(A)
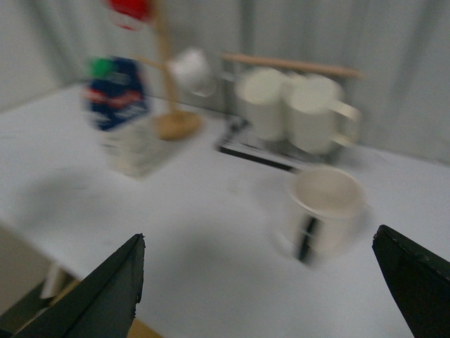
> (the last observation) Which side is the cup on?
Right.
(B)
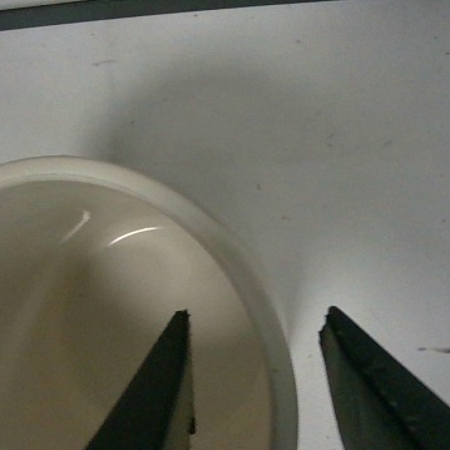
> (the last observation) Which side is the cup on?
Left.
